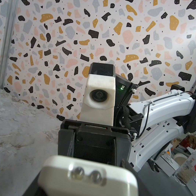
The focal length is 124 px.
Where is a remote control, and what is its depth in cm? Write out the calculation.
Location: (89, 180)
Edge pixels: (37, 179), (136, 179)
Apparent size = 136 - 37 = 99 px
True size ~ 4.9 cm
Distance from the camera = focal length * true size / apparent size = 124 * 4.9 / 99 = 6.1 cm
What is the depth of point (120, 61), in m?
0.672
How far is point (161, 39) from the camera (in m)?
0.620
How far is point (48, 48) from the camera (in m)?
0.711
